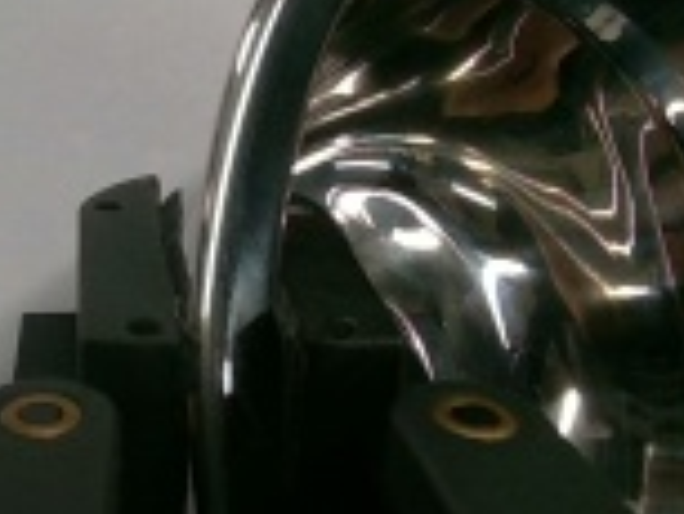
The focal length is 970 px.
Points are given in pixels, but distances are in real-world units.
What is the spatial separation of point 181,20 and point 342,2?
80 millimetres

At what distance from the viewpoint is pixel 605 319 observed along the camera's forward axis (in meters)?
0.182

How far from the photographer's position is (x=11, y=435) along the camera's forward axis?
0.068 metres

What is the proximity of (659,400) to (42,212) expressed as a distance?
0.358ft

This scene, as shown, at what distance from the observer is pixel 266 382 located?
8.2 cm

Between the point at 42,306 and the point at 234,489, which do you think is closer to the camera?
the point at 234,489

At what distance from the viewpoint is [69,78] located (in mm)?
151

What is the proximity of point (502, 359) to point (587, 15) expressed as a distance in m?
0.059

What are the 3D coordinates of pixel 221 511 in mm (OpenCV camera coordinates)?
(-10, 20, 78)

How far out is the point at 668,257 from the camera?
0.184 metres

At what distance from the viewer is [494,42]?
0.168m

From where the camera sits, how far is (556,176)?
7.04 inches

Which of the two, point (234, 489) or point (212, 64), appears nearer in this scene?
point (234, 489)

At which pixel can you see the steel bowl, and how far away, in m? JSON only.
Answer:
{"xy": [596, 346], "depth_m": 0.181}

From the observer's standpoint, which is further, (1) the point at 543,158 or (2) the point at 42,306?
(1) the point at 543,158

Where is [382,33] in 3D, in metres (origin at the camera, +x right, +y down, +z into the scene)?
(0.005, -0.033, 0.148)

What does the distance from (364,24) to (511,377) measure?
0.066 m

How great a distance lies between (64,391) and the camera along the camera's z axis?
0.074 meters
